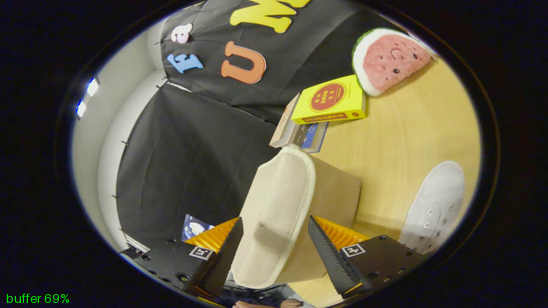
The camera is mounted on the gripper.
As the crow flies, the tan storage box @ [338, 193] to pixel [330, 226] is 0.088 metres.
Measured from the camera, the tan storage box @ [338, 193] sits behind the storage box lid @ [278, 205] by 0.049 metres.
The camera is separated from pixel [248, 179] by 1.036 metres.
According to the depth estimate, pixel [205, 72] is 0.726 metres from the camera.
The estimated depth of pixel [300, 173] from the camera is 0.149 metres.
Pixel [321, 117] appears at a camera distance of 0.381 metres.
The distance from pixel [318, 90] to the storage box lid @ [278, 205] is 0.449 metres.
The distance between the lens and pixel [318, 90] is 0.415 metres.
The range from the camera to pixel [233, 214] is 0.993 metres.
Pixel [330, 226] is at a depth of 0.111 metres.
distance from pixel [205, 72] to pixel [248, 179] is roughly 1.037 metres
